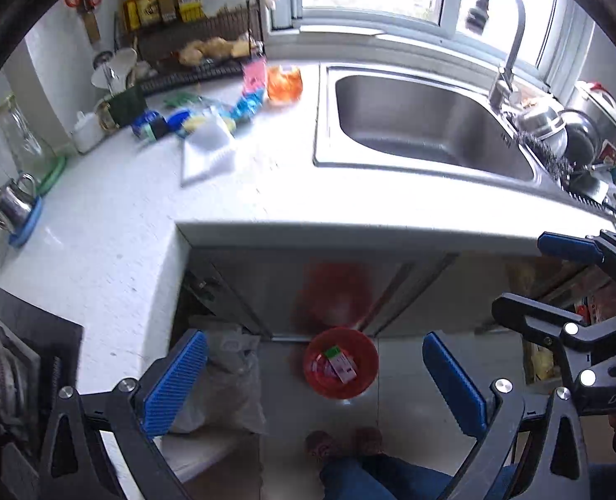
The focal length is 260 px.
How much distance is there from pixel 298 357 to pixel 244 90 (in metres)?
0.862

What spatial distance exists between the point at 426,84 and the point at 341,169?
0.438 metres

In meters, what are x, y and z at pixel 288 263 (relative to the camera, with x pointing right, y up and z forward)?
(-0.026, -0.018, 0.335)

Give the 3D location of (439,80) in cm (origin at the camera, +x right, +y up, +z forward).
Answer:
(33.5, 44.1, 47.9)

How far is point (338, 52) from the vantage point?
50.2 centimetres

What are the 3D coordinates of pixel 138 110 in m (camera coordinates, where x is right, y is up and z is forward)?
(-0.355, 0.293, 0.380)

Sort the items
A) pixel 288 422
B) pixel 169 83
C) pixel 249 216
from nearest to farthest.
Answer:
1. pixel 249 216
2. pixel 169 83
3. pixel 288 422

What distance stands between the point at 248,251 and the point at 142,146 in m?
0.275

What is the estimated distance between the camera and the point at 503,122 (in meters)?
0.392

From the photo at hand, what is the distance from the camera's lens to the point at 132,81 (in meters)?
0.342

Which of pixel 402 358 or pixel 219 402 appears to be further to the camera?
pixel 402 358

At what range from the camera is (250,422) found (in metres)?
0.611

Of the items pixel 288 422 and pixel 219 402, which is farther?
pixel 288 422

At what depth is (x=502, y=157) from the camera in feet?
1.342

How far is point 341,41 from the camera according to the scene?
1.565ft

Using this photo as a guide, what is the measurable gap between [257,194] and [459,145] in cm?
59.8

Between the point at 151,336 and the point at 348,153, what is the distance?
293mm

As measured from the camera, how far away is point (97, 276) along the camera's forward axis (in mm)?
214

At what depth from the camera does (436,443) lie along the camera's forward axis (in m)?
0.687

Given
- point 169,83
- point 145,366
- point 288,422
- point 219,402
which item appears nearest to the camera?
point 145,366

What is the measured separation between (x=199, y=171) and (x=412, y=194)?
25.2 cm

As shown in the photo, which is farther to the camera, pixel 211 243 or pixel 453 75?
pixel 453 75

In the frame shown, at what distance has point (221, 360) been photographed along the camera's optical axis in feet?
2.060
